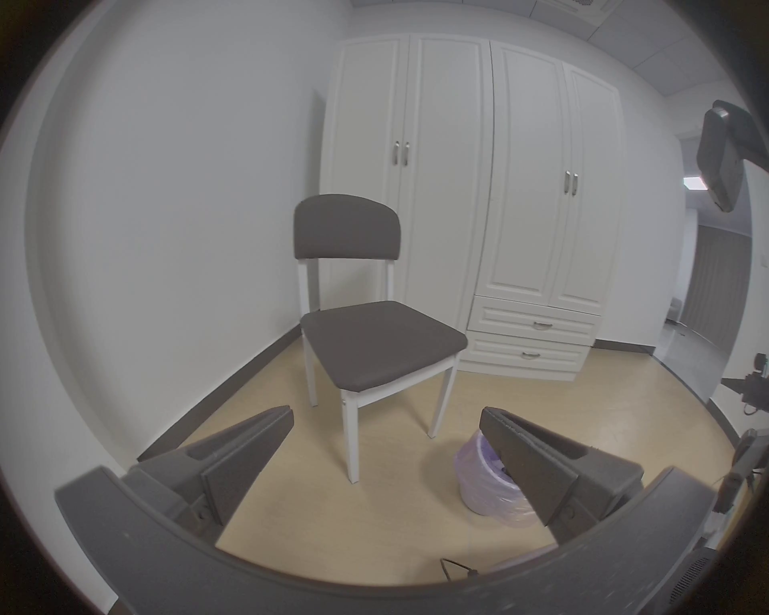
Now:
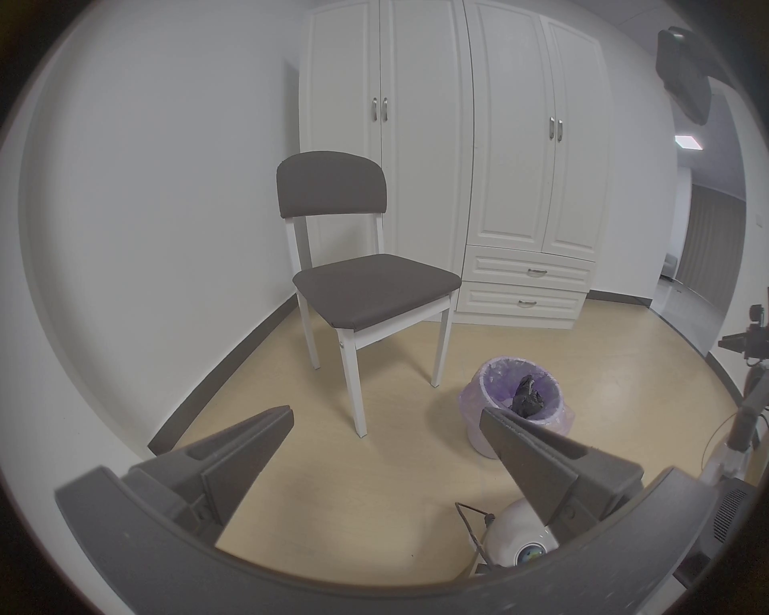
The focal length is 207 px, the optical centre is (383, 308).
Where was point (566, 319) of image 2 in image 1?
[569, 371]
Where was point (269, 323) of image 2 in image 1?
[271, 352]
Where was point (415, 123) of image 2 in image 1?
[434, 172]
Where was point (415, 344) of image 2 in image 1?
[415, 389]
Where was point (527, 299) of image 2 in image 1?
[530, 351]
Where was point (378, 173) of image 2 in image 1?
[394, 220]
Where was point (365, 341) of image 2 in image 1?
[367, 400]
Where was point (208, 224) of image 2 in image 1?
[222, 250]
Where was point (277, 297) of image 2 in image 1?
[281, 325]
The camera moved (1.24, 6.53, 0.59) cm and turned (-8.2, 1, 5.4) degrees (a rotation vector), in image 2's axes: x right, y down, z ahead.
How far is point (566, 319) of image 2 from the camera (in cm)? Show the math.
In image 1: (569, 371)
Lens distortion: too large to triangulate
Depth ≈ 99.6 cm
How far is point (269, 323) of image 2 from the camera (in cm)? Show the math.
In image 1: (271, 352)
Lens distortion: too large to triangulate
Depth ≈ 106.2 cm
